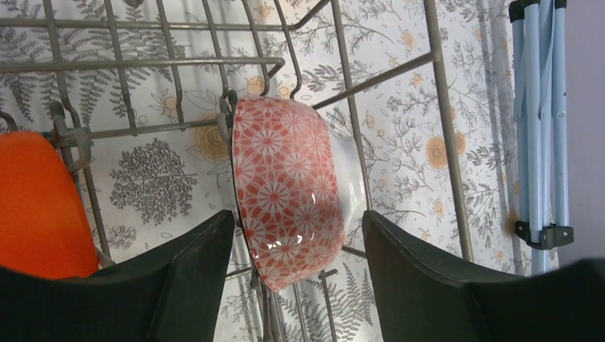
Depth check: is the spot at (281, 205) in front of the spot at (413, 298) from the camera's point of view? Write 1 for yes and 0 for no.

0

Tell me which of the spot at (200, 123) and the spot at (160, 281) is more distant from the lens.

the spot at (200, 123)

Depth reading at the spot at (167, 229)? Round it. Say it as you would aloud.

twenty-three centimetres

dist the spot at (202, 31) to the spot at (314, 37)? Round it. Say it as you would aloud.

eleven centimetres

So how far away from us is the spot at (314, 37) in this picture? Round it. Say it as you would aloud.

thirty centimetres

